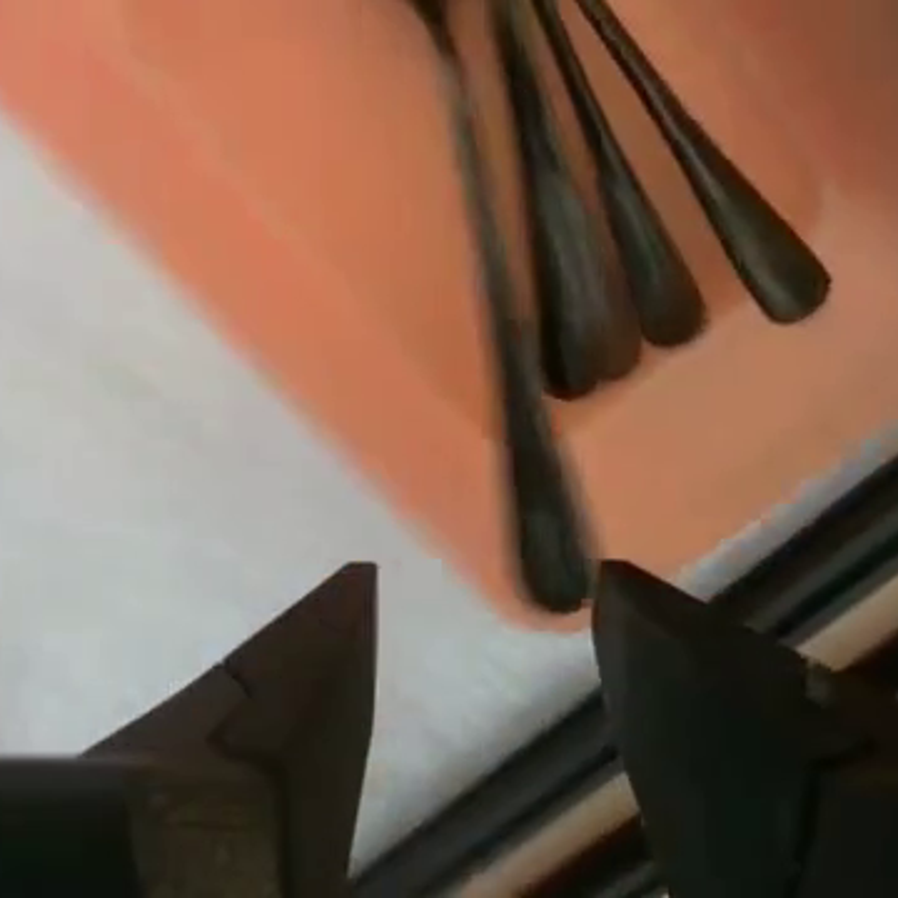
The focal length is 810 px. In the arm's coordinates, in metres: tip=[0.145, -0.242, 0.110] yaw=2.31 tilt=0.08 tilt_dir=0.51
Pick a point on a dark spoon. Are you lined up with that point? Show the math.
Dark spoon: pixel (782, 270)
Spot straight below the gripper: (454, 343)
Gap right in the picture ≈ 0.078 m
Gap up in the picture ≈ 0.023 m
Picture right, in the arm's axes = (cos(yaw), sin(yaw)) = (cos(2.31), sin(2.31)) = (-0.674, 0.739)
Picture up, in the arm's axes = (-sin(yaw), cos(yaw)) = (-0.739, -0.674)
Move = gap right · picture right + gap up · picture up = 0.078 · (-0.674, 0.739) + 0.023 · (-0.739, -0.674) = (-0.070, 0.042) m
Target = tip + move = (0.145, -0.242) + (-0.070, 0.042) = (0.075, -0.200) m
Distance to move = √((-0.070)² + 0.042²) = 0.082 m
Lined up (within 0.02 m)? 0.082 ≥ 0.02, so no
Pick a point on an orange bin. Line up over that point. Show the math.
Orange bin: pixel (238, 115)
Spot straight below the gripper: (454, 343)
Gap right in the picture ≈ -0.053 m
Gap up in the picture ≈ 0.055 m
Picture right, in the arm's axes = (cos(yaw), sin(yaw)) = (cos(2.31), sin(2.31)) = (-0.674, 0.739)
Picture up, in the arm's axes = (-sin(yaw), cos(yaw)) = (-0.739, -0.674)
Move = gap right · picture right + gap up · picture up = -0.053 · (-0.674, 0.739) + 0.055 · (-0.739, -0.674) = (-0.005, -0.076) m
Target = tip + move = (0.145, -0.242) + (-0.005, -0.076) = (0.140, -0.318) m
Distance to move = √((-0.005)² + (-0.076)²) = 0.076 m
Lined up to begin with (within 0.02 m)? 0.076 ≥ 0.02, so no
